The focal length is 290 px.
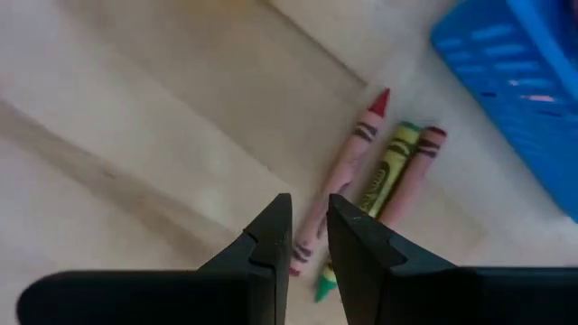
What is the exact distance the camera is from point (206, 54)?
12.3 cm

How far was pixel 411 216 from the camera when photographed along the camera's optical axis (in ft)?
0.467

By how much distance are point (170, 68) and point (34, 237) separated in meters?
0.095

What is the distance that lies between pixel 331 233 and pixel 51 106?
12.4 cm

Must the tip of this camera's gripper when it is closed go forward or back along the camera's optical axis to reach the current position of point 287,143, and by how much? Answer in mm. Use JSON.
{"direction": "forward", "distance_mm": 22}

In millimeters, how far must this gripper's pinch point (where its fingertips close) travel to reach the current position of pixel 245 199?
38

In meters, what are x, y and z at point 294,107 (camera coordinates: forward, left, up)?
(0.130, -0.003, 0.023)

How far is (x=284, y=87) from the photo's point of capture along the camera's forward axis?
12.8cm

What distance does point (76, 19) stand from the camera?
0.116 metres

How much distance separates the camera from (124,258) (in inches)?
5.19

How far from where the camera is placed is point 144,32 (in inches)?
4.70

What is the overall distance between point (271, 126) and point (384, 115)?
0.163 ft

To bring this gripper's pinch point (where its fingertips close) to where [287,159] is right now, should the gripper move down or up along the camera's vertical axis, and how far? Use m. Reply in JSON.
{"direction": "up", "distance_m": 0.019}

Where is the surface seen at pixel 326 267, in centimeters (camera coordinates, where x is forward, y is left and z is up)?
(13.9, -1.9, -5.1)

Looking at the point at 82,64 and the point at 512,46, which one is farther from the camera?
the point at 82,64

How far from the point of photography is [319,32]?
0.413ft

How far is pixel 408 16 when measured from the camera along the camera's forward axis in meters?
0.128

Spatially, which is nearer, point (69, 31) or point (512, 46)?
point (512, 46)

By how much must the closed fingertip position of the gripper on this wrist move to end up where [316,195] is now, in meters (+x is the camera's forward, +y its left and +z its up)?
(0.027, -0.003, 0.002)

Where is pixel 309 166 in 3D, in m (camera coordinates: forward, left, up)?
(0.134, -0.010, -0.003)

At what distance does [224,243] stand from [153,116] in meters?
0.064

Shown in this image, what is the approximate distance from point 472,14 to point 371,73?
1.72 inches

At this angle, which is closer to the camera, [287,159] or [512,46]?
[512,46]

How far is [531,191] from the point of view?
0.480 feet
